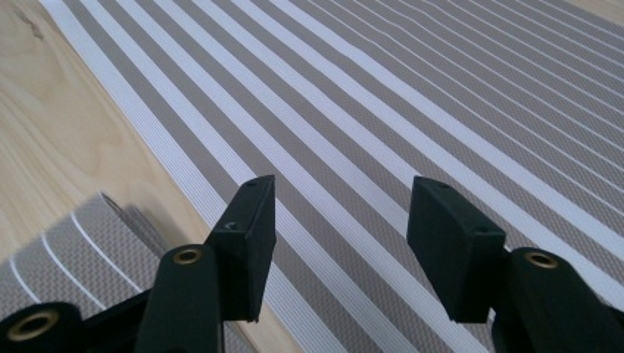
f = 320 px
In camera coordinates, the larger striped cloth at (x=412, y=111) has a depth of 8 in.
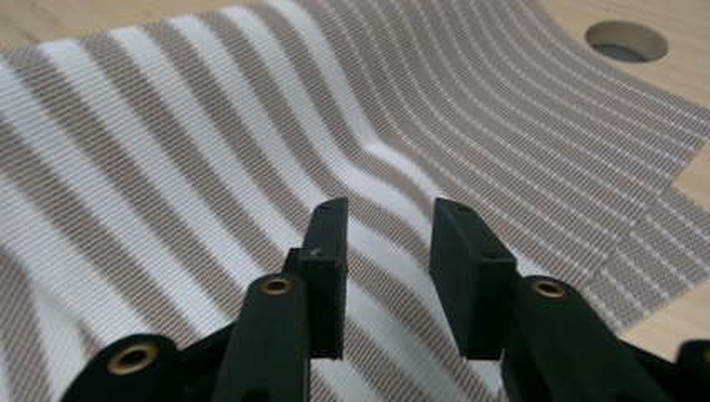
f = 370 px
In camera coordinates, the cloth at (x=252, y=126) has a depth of 7 in.
